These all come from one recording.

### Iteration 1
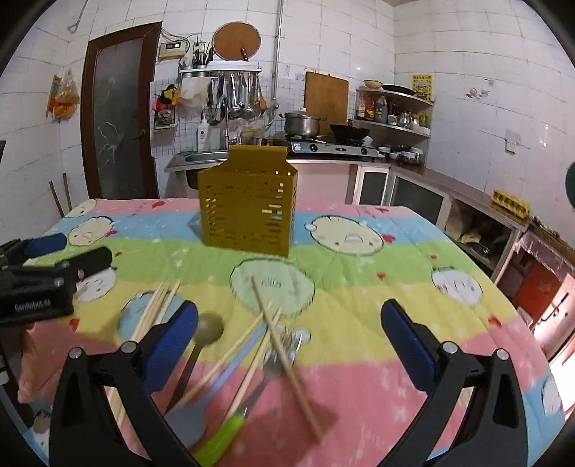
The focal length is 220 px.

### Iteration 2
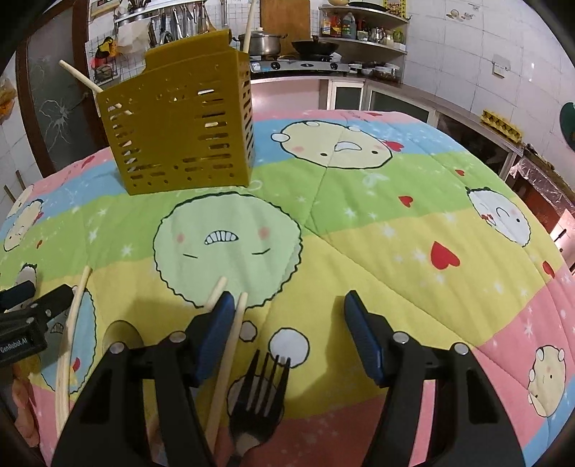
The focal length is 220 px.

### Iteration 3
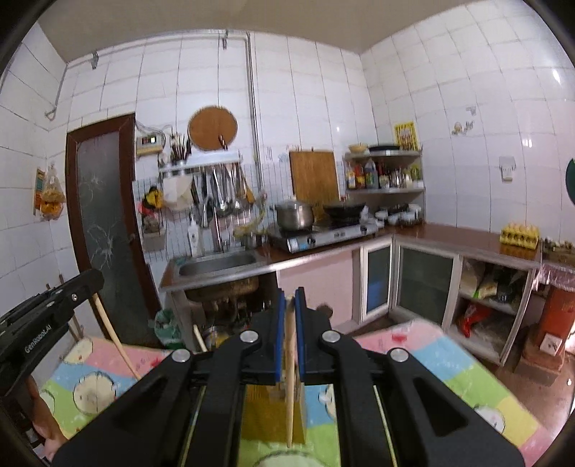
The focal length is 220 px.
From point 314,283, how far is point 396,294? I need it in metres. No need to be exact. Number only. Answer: 0.72
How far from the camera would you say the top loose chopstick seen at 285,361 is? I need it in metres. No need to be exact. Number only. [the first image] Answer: 0.19
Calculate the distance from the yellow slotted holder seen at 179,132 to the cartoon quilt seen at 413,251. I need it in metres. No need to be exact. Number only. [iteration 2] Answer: 0.22
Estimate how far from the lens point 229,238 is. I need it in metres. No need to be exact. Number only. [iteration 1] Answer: 0.36
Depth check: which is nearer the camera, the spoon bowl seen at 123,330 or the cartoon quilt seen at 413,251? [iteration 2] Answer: spoon bowl
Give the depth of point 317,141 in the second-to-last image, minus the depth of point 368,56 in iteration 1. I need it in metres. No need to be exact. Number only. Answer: -1.27
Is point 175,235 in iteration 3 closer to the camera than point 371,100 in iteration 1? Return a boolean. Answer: true
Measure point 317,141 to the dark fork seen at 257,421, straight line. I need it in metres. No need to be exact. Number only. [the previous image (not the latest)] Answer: 0.28
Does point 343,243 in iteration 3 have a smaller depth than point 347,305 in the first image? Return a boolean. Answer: false
